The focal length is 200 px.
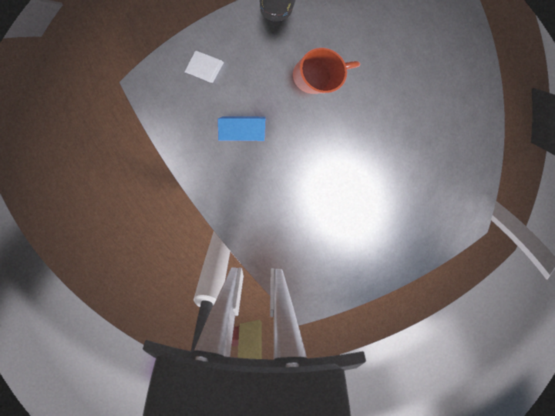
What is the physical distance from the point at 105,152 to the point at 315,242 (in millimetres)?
1511

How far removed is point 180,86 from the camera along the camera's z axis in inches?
10.99

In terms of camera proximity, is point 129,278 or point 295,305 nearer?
point 295,305

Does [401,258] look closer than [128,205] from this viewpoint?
Yes

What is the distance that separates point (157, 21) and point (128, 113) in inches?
23.93

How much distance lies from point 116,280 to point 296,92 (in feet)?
8.808

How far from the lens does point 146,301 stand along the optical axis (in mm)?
1959

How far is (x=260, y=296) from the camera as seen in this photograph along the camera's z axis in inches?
73.46

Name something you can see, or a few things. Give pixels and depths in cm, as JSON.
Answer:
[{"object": "block", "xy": [241, 128], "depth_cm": 29.8}, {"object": "mug", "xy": [321, 71], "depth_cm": 27.8}]

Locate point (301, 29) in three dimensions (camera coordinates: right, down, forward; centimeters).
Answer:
(4.1, -29.8, 24.0)

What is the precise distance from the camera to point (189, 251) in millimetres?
1517

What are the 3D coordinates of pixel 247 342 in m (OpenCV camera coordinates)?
(-0.348, 1.537, 1.923)

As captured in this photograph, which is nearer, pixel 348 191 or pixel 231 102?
pixel 231 102

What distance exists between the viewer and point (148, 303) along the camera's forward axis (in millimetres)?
1976

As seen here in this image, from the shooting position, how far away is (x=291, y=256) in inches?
19.43

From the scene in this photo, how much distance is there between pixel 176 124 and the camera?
0.314m

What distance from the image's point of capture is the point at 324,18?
0.227 metres

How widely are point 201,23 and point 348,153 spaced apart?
36.6cm
